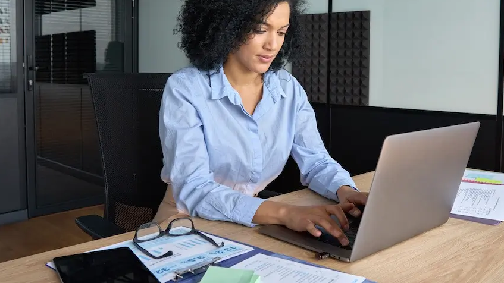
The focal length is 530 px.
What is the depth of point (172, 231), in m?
1.108
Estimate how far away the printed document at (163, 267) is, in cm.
101.5
